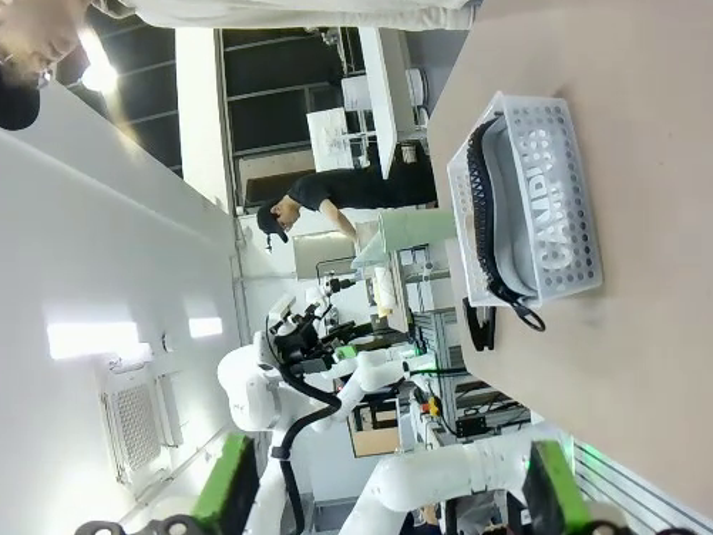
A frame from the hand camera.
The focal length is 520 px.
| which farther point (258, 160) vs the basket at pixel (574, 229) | Point (258, 160). |
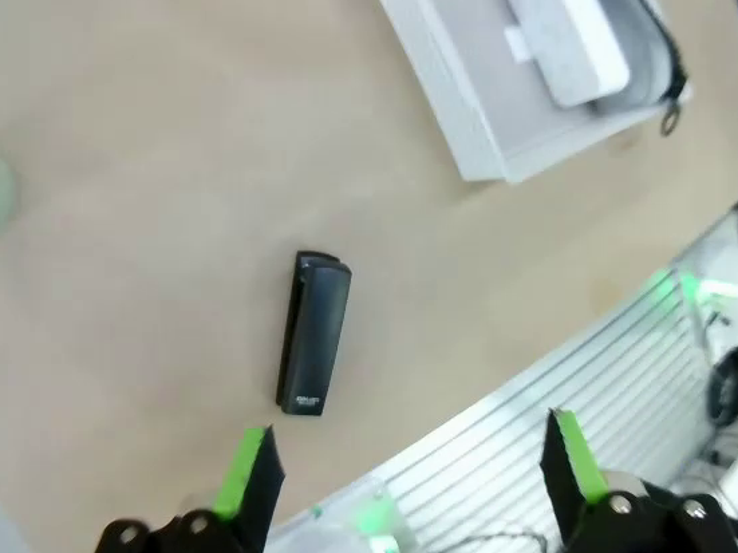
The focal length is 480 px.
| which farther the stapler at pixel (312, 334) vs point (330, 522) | Point (330, 522). |
